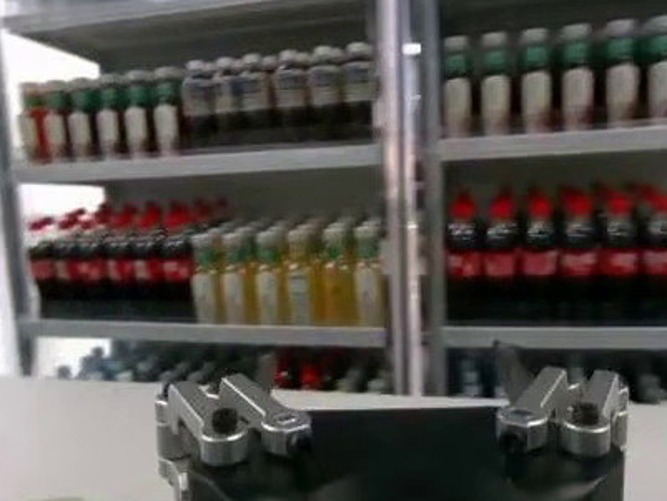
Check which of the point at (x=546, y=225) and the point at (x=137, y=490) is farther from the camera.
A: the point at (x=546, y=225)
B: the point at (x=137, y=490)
A
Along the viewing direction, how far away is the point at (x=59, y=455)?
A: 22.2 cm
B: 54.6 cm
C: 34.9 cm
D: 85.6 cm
B
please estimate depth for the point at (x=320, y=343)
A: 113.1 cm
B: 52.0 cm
A
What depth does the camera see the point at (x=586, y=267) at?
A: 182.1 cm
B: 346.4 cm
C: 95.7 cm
C
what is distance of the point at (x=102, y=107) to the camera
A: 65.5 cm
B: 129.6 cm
B
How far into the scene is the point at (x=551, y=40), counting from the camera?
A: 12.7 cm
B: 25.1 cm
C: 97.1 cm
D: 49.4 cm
C
